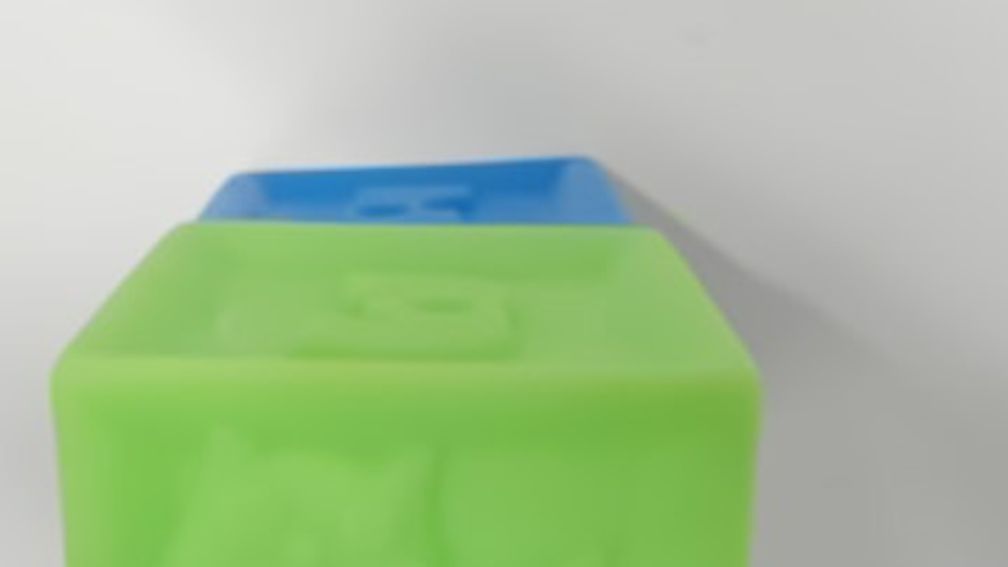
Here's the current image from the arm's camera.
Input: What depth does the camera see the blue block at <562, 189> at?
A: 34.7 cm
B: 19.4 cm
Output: B: 19.4 cm
